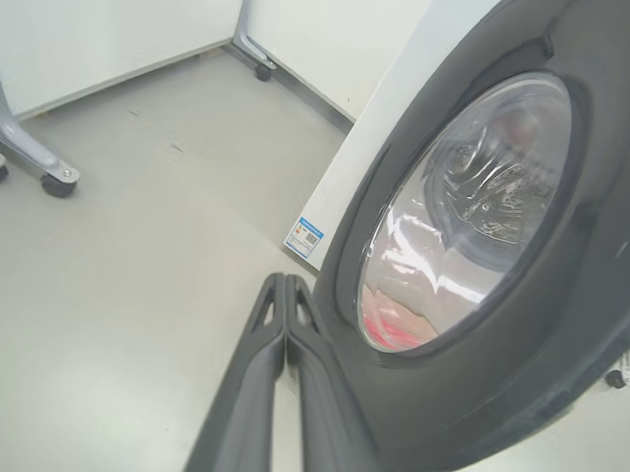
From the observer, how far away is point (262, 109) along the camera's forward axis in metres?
1.15

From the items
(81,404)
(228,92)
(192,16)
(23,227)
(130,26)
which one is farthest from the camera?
(228,92)

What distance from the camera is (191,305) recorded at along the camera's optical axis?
626 mm

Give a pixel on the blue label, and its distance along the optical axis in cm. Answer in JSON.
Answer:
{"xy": [303, 236], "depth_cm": 73.9}

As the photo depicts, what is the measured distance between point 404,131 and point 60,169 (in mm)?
651

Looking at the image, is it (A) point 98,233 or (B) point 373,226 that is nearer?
(B) point 373,226

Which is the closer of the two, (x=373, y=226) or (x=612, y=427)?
(x=373, y=226)

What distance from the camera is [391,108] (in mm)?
499

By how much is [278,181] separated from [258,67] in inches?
22.16

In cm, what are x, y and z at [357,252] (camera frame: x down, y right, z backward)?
(2.5, 5.9, -45.9)

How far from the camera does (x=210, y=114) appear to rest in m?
1.01

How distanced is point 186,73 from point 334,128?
1.838 feet

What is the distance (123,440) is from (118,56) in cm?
86.1

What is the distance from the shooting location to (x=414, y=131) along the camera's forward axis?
1.409 feet

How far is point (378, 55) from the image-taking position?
101.0cm

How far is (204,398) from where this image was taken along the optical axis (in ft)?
1.75

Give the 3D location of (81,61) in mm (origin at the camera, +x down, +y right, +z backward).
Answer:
(-399, -531, -698)

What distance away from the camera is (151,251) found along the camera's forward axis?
2.160 feet
